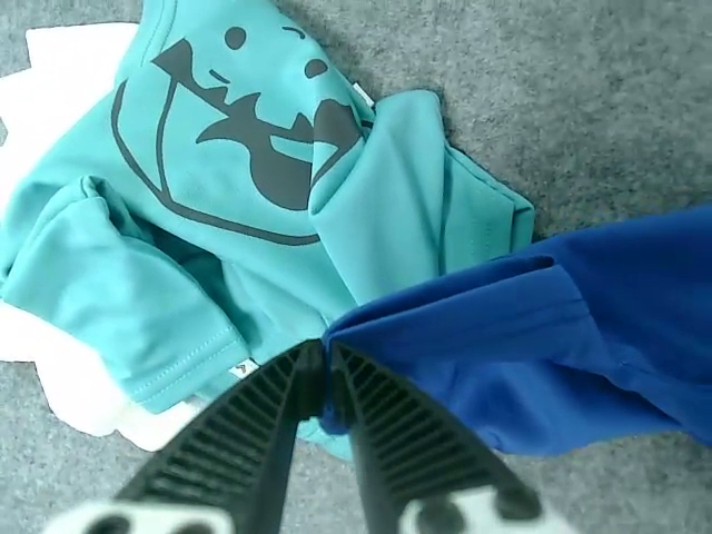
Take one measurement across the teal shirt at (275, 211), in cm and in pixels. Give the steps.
Actual size ≈ 17.1 cm
Edge pixels: (143, 405), (357, 92)
Size in pixels = √((357 − 143)² + (405 − 92)²) = 379 px
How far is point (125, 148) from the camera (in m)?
0.20
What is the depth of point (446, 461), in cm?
8.9
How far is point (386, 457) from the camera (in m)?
0.09
